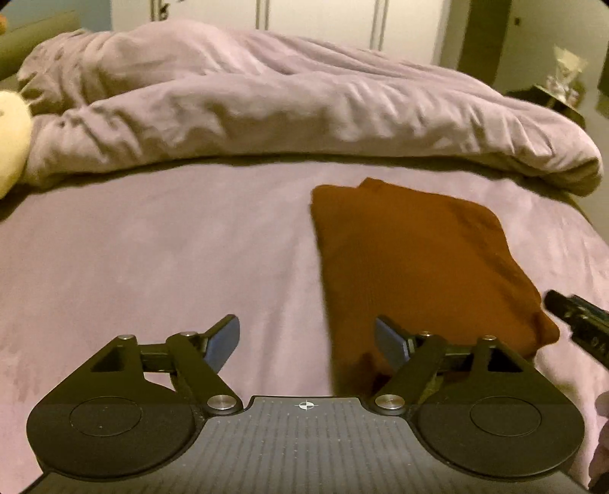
<question>Is the bunched duvet at (286,110) farther from the camera than pixel (367,65), or is it the other way around?</question>
<answer>Pixel (367,65)</answer>
<question>Is the distance from the camera to pixel (324,101) greater than the distance to pixel (495,249)? True or false?</question>
<answer>True</answer>
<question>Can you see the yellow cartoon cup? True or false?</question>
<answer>False</answer>
<question>Point to a folded brown garment.</question>
<answer>(411,266)</answer>
